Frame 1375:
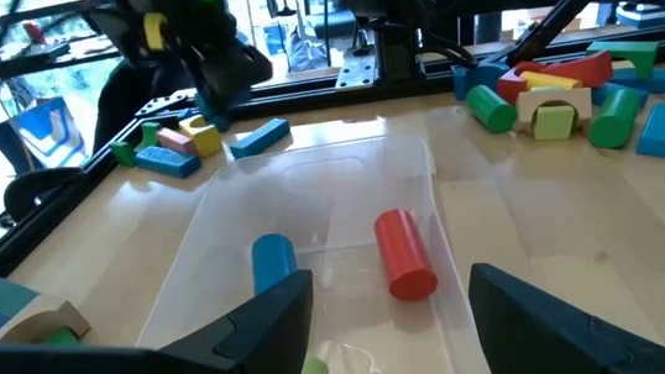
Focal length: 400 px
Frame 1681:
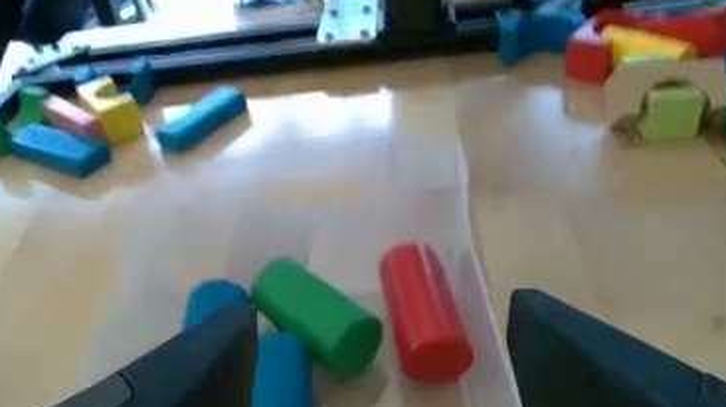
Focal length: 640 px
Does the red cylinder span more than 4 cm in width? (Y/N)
N
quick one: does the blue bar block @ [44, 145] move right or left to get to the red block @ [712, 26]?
right
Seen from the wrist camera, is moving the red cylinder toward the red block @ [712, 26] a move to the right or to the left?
right
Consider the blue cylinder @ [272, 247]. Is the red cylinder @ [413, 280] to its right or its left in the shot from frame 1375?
right
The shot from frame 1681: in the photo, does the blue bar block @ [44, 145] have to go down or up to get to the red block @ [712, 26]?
up
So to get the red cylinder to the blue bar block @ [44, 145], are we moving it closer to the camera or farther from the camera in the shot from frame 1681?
farther
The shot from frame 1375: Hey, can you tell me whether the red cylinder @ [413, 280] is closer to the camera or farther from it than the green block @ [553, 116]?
closer
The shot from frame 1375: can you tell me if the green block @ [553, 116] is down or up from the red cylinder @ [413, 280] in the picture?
up
